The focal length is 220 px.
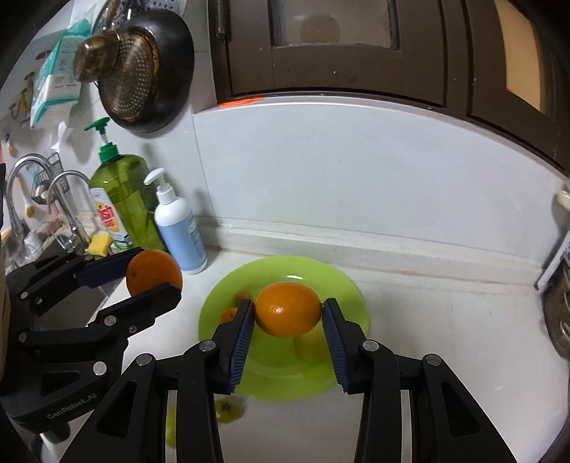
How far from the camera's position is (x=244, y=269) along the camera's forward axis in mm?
336

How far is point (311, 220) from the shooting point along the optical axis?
33.7 centimetres

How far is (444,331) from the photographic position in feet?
0.790

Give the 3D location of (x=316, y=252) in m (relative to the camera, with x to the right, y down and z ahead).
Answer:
(0.047, 0.013, 0.355)

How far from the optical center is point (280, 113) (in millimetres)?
241

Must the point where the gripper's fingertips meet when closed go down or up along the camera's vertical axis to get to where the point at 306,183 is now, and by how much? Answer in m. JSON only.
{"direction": "up", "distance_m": 0.122}

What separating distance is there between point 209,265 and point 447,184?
1.331ft

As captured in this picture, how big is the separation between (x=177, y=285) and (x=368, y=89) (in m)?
0.333

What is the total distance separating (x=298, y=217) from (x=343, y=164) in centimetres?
11.1

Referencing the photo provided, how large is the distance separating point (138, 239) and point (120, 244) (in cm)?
4.8

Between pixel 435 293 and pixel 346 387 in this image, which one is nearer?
pixel 346 387

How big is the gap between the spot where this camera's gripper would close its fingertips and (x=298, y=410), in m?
0.159

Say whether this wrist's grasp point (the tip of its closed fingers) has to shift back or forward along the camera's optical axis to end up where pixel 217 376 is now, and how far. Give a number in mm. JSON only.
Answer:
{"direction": "back", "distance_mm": 63}

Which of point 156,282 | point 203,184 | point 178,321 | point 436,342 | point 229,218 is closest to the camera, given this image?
point 156,282

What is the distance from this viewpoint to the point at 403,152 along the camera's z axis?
23.1cm

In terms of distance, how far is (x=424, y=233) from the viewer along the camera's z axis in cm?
29.4

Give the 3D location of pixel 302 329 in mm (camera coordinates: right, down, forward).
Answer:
(8, 45, 110)

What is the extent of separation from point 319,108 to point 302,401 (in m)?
0.341

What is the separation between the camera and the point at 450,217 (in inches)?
10.34

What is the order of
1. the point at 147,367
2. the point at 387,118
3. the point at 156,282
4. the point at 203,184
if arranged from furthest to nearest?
the point at 203,184 > the point at 387,118 > the point at 156,282 > the point at 147,367

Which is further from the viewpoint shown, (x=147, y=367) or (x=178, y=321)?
(x=178, y=321)

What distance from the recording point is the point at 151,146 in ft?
1.019

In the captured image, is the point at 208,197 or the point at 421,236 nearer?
the point at 421,236

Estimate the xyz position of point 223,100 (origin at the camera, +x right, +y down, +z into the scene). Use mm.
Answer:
(-108, -240, 298)

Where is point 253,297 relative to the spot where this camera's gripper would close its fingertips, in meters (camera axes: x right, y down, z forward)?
(-0.051, 0.041, 0.183)

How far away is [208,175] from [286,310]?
293mm

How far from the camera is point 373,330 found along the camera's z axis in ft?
0.863
